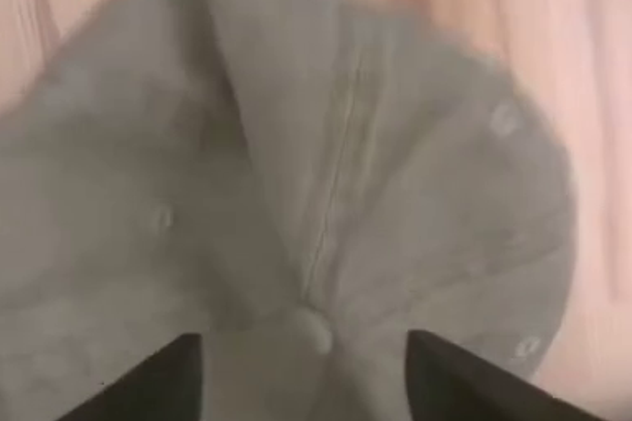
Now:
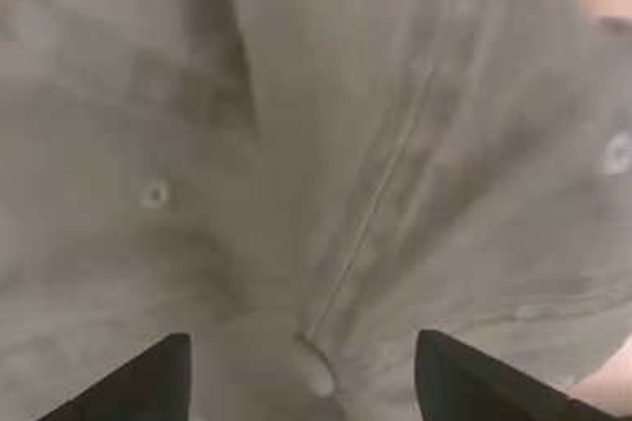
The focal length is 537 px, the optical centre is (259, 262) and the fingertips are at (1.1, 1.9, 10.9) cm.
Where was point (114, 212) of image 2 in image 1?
[126, 234]
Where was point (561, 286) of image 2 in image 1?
[497, 237]
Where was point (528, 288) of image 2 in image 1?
[471, 243]
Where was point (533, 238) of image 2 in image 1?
[466, 196]
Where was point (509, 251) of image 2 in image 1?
[445, 208]
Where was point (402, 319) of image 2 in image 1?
[378, 277]
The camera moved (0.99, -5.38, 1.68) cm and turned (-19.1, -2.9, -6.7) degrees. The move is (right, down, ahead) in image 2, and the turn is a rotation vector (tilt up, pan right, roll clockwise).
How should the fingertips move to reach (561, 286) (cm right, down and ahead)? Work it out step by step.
In image 1: (497, 237)
Lens distortion: small
Corrected for the turn = (497, 237) rotated by (19.1, 2.9, 6.7) degrees = (560, 79)
Shift in y = 79 - 286 = -207 px
Pixels from centre = 79 - 262 = -183 px
Depth = (focal length * move down - pixels from centre * move ahead) / shift = (537 * (-5.38) - (-183) * 1.68) / (-207) = (-2889.06 - (-307.44)) / (-207) = -2581.62 / (-207) = 12.5 cm
Right of the camera = (x - centre x) * depth / focal length = (561 - 259) * 12.5 / 537 = 7.0 cm
Down from the camera = (y - centre y) * depth / focal length = (286 - 262) * 12.5 / 537 = 0.6 cm
From the fingertips = (right, down, depth) - fingertips = (7.0, 0.6, 12.5) - (1.1, 1.9, 10.9) = (5.9, -1.3, 1.6) cm
Between the fingers? no
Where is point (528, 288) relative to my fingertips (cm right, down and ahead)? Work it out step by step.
In image 1: (471, 243)
Lens distortion: small
Corrected for the turn = (471, 243) rotated by (19.1, 2.9, 6.7) degrees = (530, 82)
Shift in y = 82 - 288 = -206 px
Pixels from centre = 82 - 262 = -180 px
Depth = (focal length * move down - pixels from centre * move ahead) / shift = (537 * (-5.38) - (-180) * 1.68) / (-206) = (-2889.06 - (-302.4)) / (-206) = -2586.66 / (-206) = 12.6 cm
Right of the camera = (x - centre x) * depth / focal length = (528 - 259) * 12.6 / 537 = 6.3 cm
Down from the camera = (y - centre y) * depth / focal length = (288 - 262) * 12.6 / 537 = 0.6 cm
From the fingertips = (right, down, depth) - fingertips = (6.3, 0.6, 12.6) - (1.1, 1.9, 10.9) = (5.2, -1.3, 1.7) cm
Between the fingers? no
